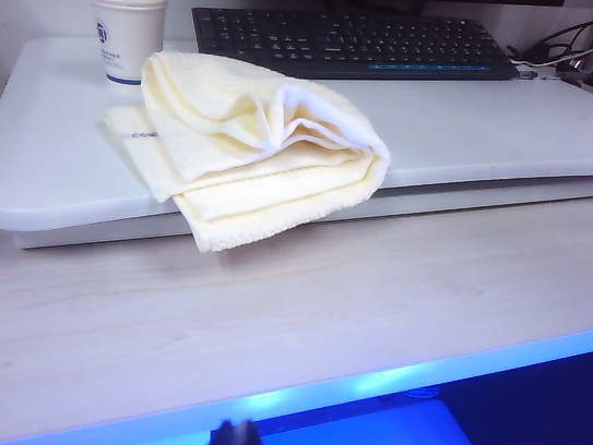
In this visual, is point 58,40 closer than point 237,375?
No

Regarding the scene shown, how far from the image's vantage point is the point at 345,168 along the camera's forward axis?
0.379 m

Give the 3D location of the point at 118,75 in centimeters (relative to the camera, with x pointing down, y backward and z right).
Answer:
(-14.6, -49.4, -17.7)

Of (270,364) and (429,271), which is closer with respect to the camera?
(270,364)

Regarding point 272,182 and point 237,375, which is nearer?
point 237,375

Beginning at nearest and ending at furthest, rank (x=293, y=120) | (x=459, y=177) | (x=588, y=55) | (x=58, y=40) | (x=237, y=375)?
(x=237, y=375) < (x=293, y=120) < (x=459, y=177) < (x=58, y=40) < (x=588, y=55)

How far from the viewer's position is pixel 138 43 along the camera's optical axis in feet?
1.571

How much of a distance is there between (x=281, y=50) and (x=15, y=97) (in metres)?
0.300

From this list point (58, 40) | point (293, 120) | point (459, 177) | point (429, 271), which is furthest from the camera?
point (58, 40)

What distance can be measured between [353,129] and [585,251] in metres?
0.253

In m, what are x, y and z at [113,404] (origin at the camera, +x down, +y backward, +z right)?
(0.097, -0.261, -0.097)

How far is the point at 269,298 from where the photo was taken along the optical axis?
1.141ft

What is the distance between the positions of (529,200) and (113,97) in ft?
1.403

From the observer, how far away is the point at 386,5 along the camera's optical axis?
29.37 inches

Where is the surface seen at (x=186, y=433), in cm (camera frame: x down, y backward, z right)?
(11.7, -27.1, -6.1)

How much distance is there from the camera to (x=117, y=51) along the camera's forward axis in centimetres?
47.9

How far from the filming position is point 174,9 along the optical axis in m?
0.670

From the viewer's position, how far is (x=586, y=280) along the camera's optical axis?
414mm

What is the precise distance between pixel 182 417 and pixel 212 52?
0.437 metres

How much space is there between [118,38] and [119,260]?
0.232 m

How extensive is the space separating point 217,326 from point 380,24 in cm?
54.1

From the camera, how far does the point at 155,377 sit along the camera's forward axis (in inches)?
10.97

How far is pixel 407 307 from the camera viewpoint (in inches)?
14.09
